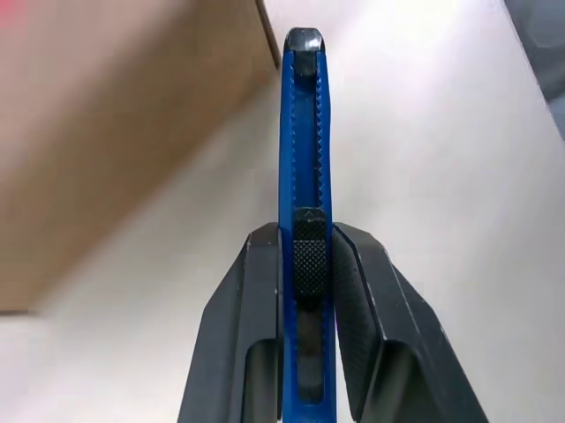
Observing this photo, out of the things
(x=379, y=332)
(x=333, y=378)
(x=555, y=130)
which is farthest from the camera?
(x=555, y=130)

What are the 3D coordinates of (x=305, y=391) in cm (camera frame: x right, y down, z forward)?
(0.6, 4.4, 8.5)

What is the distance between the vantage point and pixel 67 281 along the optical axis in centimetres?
16.0

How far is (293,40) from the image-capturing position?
10.6cm

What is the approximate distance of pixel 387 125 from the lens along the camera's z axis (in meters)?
0.139

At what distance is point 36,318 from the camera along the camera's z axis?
164 millimetres

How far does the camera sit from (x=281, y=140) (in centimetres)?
9.8

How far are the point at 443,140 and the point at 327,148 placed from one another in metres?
0.062

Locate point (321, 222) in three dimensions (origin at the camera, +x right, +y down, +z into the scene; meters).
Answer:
(0.010, 0.002, 0.086)

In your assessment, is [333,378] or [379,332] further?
[333,378]

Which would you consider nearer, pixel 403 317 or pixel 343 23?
pixel 403 317

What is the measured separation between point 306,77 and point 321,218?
0.046 metres

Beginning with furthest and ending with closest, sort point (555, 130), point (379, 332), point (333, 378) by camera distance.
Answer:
point (555, 130), point (333, 378), point (379, 332)

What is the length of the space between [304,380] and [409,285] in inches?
1.52

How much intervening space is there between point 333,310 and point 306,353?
1.3 cm

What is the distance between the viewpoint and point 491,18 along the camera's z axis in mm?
141

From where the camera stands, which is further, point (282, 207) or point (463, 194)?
point (463, 194)

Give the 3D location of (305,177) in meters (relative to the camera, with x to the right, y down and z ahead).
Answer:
(0.006, -0.010, 0.096)

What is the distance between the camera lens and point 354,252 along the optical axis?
0.250 feet

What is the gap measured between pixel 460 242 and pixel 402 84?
0.068m

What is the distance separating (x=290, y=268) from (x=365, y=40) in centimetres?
11.8

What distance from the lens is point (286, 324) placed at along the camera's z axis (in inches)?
3.44

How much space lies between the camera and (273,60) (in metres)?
0.147
